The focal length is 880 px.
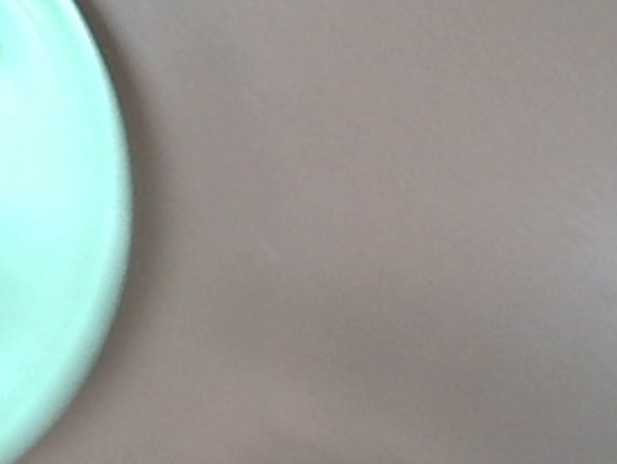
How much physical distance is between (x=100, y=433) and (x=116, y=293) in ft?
0.152

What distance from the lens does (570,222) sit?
27.3 centimetres

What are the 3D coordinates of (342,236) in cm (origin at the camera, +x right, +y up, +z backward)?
(1.0, -0.2, -27.0)

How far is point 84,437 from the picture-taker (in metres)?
0.273

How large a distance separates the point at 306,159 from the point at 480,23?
0.211 feet

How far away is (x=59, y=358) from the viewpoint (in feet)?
0.806

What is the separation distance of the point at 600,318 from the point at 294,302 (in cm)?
9.4

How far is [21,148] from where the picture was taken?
25.9 centimetres

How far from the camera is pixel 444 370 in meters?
0.276

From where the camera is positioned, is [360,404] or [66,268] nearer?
[66,268]

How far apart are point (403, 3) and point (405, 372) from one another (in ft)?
0.365

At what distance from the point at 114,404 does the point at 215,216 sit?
0.068 m

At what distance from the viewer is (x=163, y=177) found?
10.47 inches

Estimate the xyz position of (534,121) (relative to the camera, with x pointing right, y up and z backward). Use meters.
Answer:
(0.067, 0.033, -0.269)

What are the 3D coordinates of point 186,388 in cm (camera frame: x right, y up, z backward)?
(-3.9, -4.9, -27.3)

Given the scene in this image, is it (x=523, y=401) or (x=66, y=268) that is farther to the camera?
(x=523, y=401)

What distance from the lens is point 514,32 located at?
0.266 m

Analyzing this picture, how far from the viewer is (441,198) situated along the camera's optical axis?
270mm

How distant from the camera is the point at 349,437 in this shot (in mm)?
277
